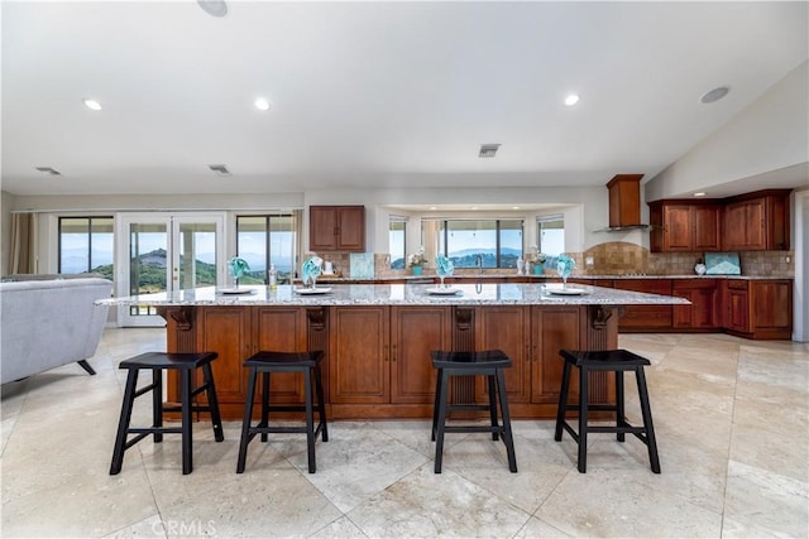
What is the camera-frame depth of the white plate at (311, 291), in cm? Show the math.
Edges: (294, 291), (332, 291)
Real size across the view: about 26.6 cm
Size in pixels = 332 - 294 = 38 px
Focal length: about 350 px
Distance = focal length * real size / size in pixels = 350 * 26.6 / 38 = 245.0 cm
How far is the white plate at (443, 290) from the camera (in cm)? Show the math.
Edges: (425, 290), (462, 291)
Real size across the view: about 25.7 cm
Size in pixels = sqrt((462 - 425)^2 + (291 - 290)^2) = 37 px
Distance = focal length * real size / size in pixels = 350 * 25.7 / 37 = 243.1 cm
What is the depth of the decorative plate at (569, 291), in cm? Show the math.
Edges: (546, 291), (587, 292)
Real size across the view: about 27.6 cm
Size in pixels = sqrt((587 - 546)^2 + (292 - 291)^2) = 41 px
Distance = focal length * real size / size in pixels = 350 * 27.6 / 41 = 235.6 cm
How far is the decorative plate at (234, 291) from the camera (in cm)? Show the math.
Edges: (217, 292), (255, 290)
Real size across the view: about 27.8 cm
Size in pixels = sqrt((255 - 217)^2 + (292 - 290)^2) = 38 px
Distance = focal length * real size / size in pixels = 350 * 27.8 / 38 = 256.1 cm
